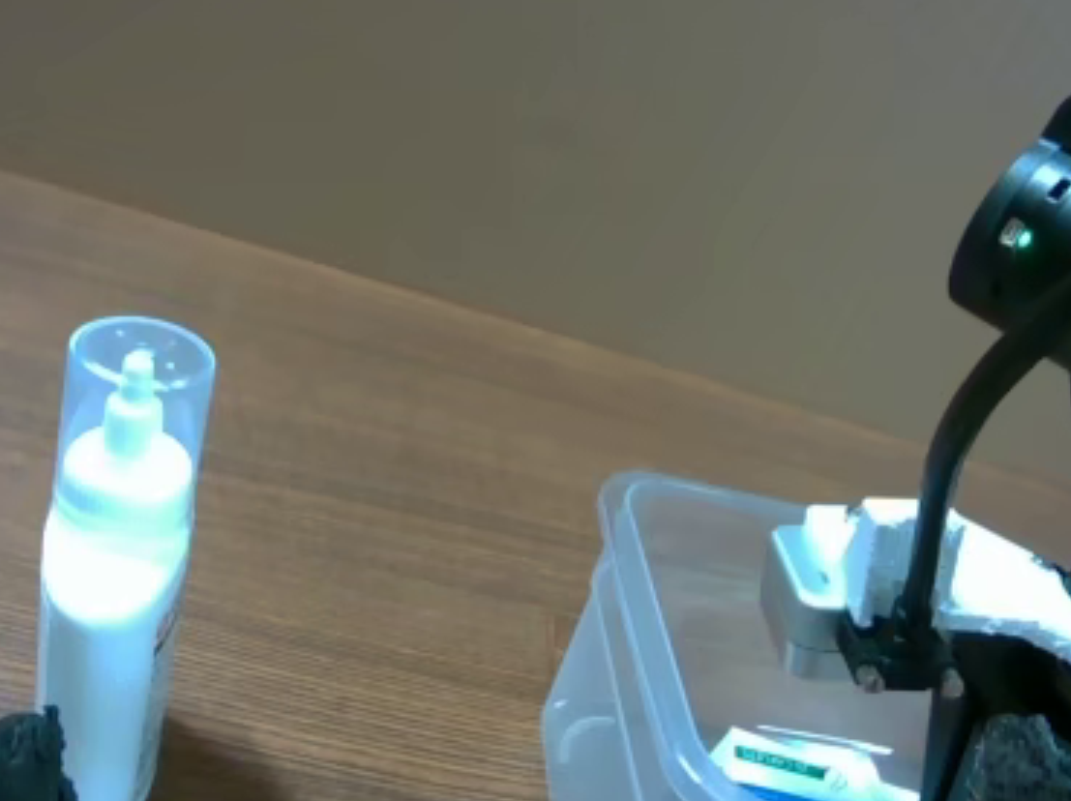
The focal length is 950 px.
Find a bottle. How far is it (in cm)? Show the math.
Position in the image: (137, 372)
Edge pixels: (41, 579), (179, 598)
Size in pixels = sqrt((179 - 41)^2 + (598 - 579)^2) = 139 px
Physical size ≈ 2.8 cm
Depth = focal length * physical size / size in pixels = 950 * 2.8 / 139 = 19.1 cm
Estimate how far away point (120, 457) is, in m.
0.199
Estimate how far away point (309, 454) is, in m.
0.422
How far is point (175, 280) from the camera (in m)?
0.517
